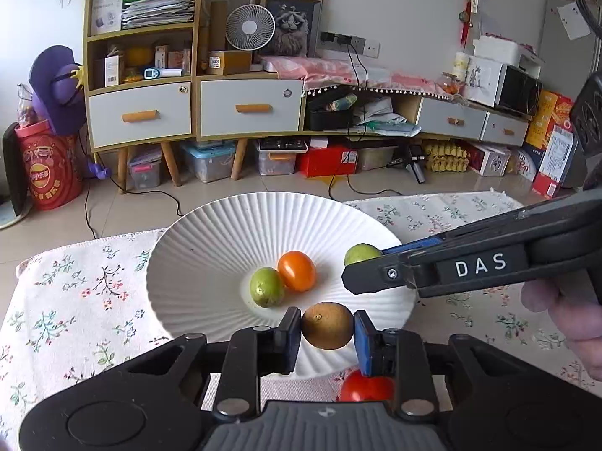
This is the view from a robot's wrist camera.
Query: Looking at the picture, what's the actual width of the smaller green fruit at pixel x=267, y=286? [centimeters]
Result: 2.6 cm
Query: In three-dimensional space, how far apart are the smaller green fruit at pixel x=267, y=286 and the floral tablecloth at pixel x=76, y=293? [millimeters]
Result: 189 mm
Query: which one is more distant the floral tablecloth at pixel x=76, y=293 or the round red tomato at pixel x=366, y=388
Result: the floral tablecloth
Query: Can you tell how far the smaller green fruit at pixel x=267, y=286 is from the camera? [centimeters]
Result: 22.8 cm
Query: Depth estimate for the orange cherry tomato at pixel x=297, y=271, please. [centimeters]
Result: 24.5 cm
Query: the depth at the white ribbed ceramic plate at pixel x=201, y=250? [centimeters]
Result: 25.3 cm
